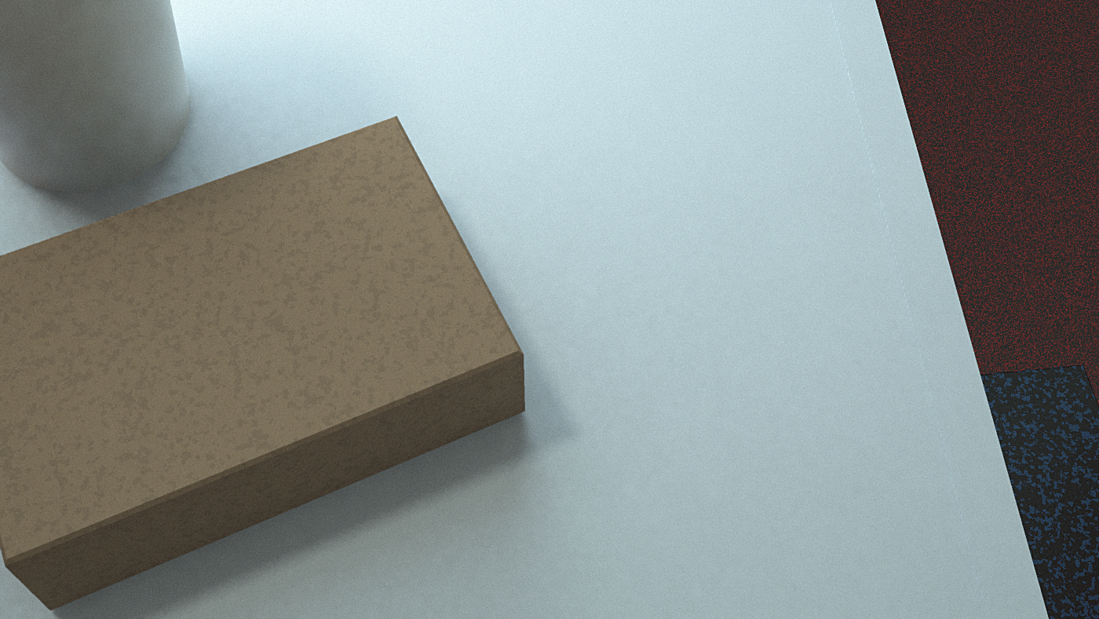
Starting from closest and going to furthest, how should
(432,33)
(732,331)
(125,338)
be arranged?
(125,338)
(732,331)
(432,33)

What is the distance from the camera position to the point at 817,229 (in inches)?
11.50

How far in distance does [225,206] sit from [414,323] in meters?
0.049

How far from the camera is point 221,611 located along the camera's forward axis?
245mm

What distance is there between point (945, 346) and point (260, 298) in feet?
0.477

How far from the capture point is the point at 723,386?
0.888 ft

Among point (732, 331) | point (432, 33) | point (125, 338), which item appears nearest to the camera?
point (125, 338)

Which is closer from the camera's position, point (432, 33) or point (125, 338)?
point (125, 338)

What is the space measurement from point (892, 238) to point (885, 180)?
0.055ft

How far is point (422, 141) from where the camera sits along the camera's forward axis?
0.305m

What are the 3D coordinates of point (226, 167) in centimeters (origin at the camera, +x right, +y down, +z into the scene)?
(-7.6, -3.4, 30.1)

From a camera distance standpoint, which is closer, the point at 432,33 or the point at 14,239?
the point at 14,239

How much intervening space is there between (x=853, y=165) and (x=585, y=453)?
99mm

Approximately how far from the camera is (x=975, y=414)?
0.267 m

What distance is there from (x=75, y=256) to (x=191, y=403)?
0.043 meters

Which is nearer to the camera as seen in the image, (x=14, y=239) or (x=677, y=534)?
(x=677, y=534)

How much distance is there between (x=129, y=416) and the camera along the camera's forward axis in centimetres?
23.7

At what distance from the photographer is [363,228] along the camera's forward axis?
0.260m

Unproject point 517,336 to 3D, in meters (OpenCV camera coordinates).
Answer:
(-0.007, 0.006, 0.277)

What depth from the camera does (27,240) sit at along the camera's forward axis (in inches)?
11.39

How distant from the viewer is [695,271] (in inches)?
11.26

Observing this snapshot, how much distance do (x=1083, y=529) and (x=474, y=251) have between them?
2.593ft

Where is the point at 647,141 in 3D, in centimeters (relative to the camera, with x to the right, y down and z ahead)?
(2.3, -4.0, 30.6)
